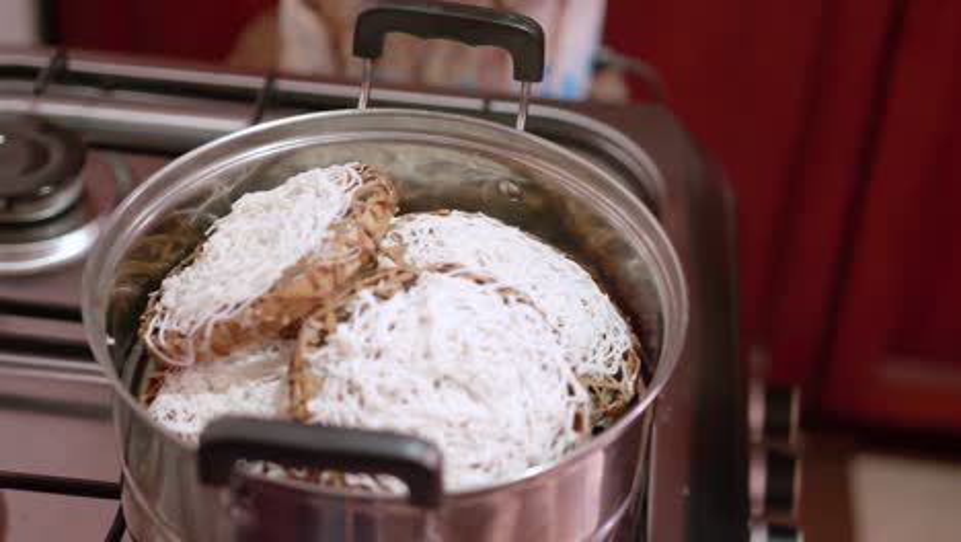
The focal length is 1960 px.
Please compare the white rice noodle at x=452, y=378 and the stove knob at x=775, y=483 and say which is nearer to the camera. the white rice noodle
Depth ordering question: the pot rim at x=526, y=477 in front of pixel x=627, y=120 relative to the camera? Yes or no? yes
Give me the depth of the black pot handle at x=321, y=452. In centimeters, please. 75.7 centimeters
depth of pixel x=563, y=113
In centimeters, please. 117.3 centimeters
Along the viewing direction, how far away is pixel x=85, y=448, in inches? 38.1 inches
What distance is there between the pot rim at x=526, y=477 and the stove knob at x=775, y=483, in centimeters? 25.7 centimeters
